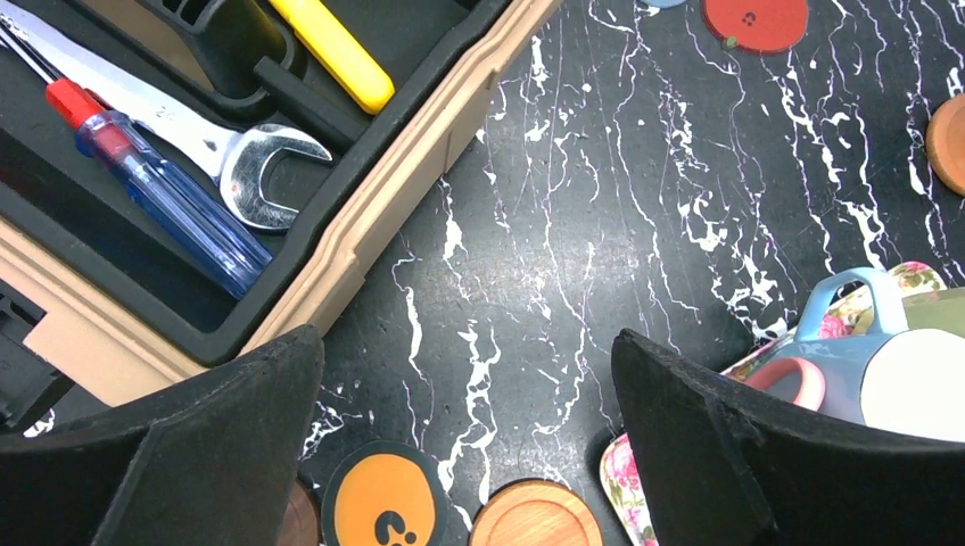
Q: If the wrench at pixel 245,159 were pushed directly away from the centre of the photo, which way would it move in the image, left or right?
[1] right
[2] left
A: [2]
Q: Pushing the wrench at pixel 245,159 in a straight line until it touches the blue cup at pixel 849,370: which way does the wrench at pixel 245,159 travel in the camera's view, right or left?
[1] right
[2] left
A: [1]
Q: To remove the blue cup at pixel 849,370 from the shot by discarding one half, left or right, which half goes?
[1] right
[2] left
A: [1]
